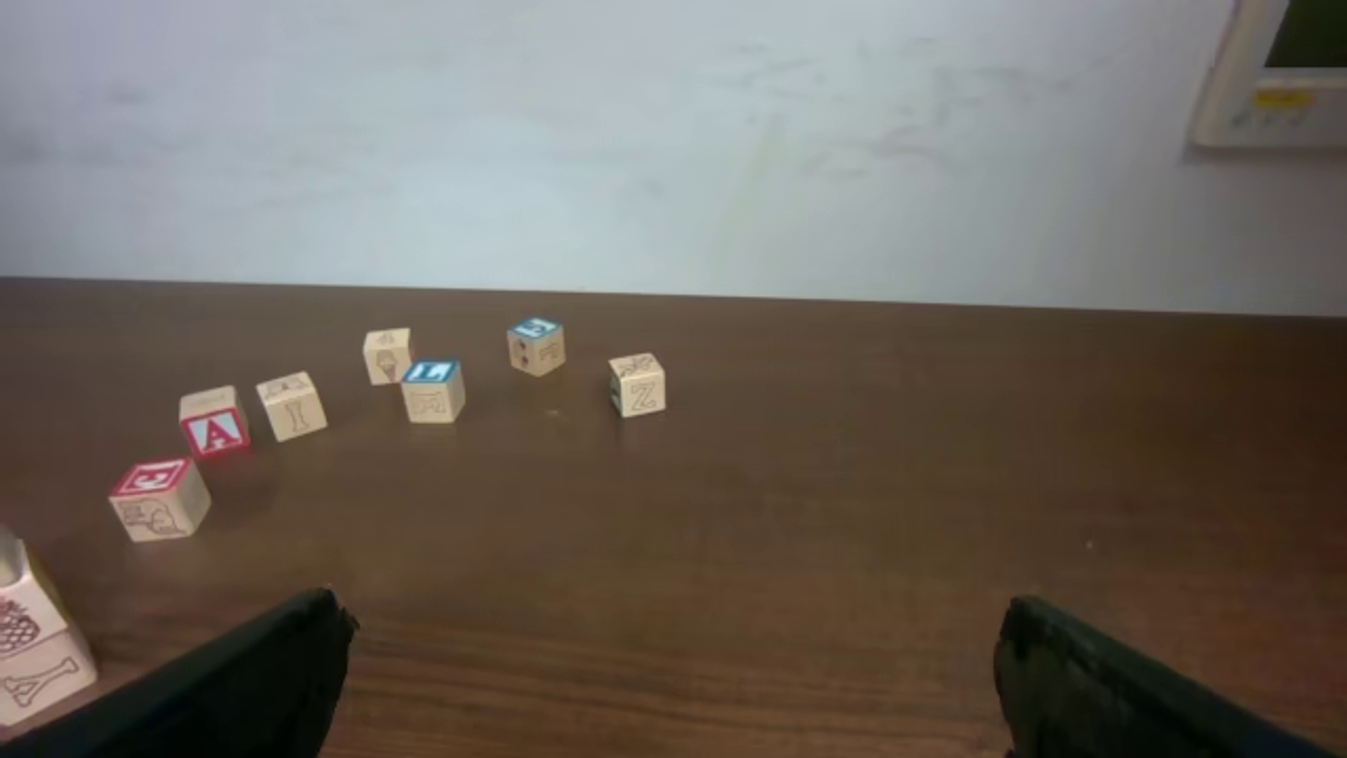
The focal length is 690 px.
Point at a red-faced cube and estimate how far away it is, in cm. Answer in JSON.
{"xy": [213, 420], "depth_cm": 41.0}
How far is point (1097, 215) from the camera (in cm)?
56.1
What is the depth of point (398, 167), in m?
0.60
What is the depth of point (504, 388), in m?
0.49
